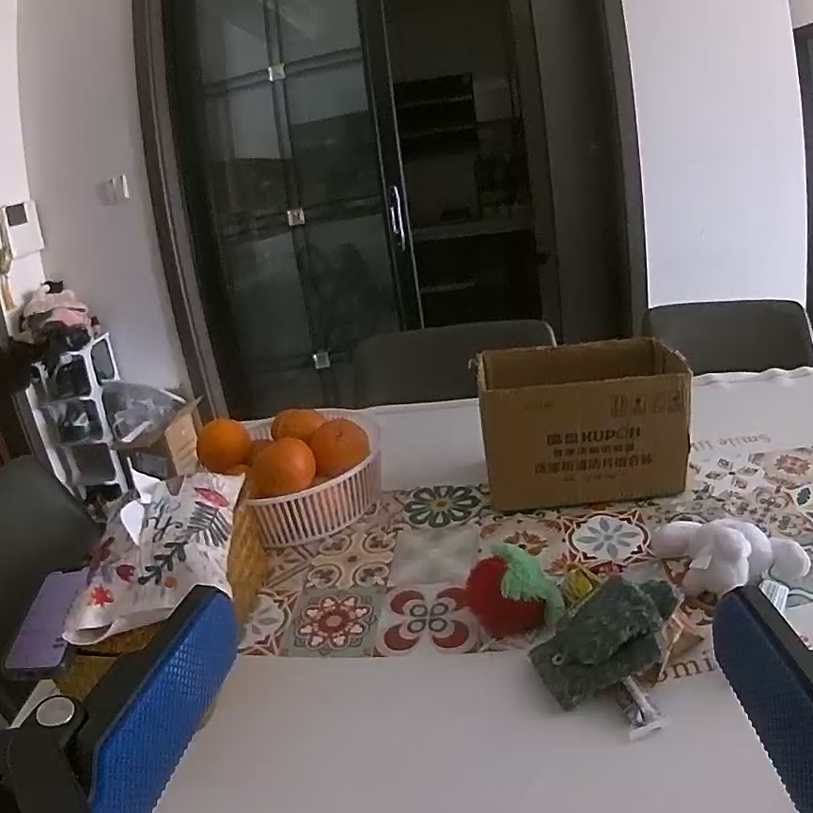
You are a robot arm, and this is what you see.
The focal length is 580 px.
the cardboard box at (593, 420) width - 22.8 cm
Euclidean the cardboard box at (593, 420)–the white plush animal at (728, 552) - 21.0 cm
